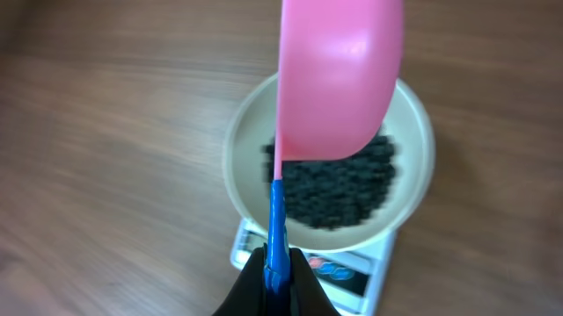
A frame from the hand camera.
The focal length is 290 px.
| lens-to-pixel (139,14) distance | 20.1 inches |
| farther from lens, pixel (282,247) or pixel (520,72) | Pixel (520,72) |
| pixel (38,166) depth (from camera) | 19.0 inches |
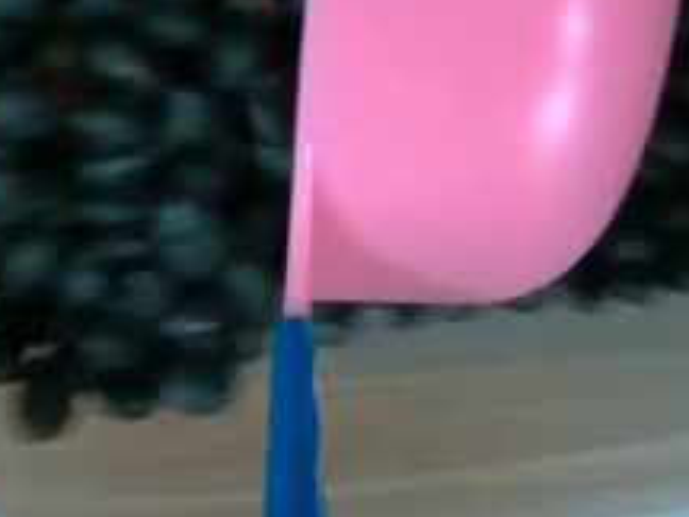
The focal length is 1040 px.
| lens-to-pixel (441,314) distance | 7.6 inches |
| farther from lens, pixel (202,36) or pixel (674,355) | Pixel (674,355) |
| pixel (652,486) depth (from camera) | 8.4 inches |
